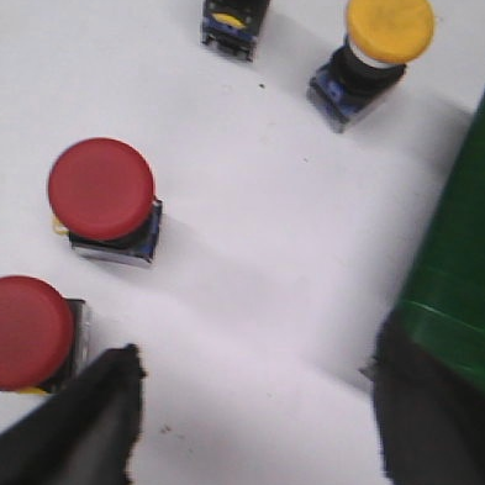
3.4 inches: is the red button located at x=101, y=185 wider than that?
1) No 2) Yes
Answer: 1)
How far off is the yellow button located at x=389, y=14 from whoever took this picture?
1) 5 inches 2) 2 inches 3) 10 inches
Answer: 3)
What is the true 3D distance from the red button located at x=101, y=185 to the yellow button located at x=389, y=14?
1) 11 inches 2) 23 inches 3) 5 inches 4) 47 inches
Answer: 3)
